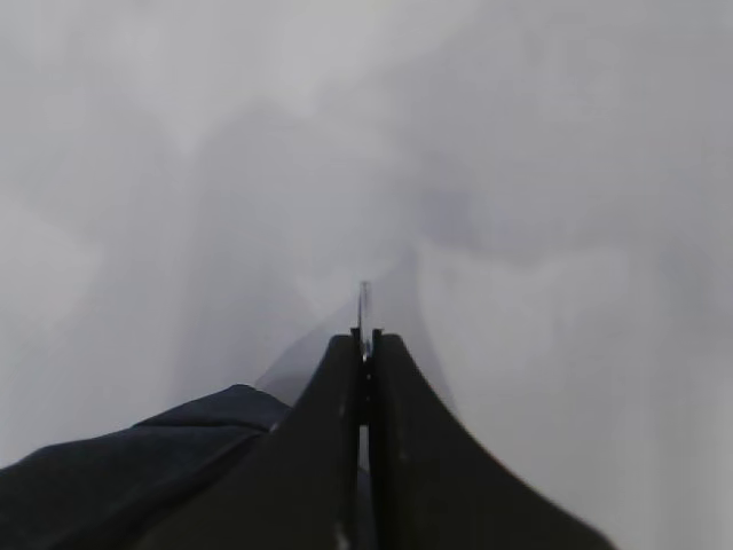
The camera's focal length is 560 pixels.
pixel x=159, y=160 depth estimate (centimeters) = 26.8
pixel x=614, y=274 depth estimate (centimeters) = 17.4
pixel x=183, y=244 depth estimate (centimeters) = 25.3
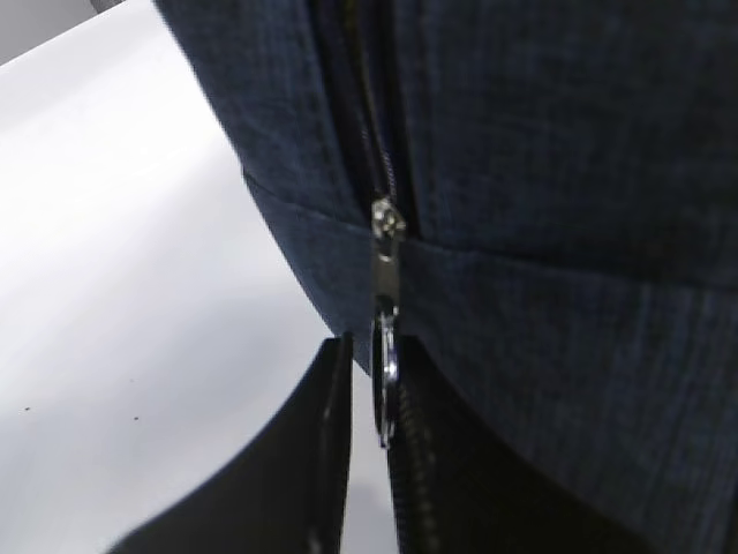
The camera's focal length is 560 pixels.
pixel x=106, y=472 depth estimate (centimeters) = 18.5
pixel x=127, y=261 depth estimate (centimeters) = 26.4
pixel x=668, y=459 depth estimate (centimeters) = 9.6
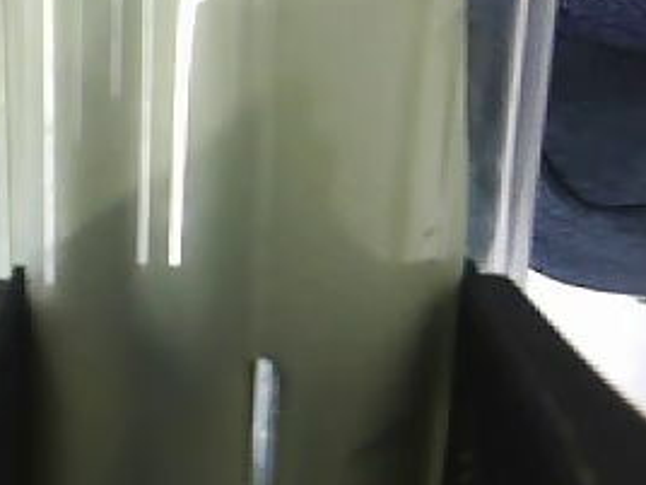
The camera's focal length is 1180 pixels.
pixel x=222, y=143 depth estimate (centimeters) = 9.3
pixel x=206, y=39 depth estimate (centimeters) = 9.1
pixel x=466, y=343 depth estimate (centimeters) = 10.6
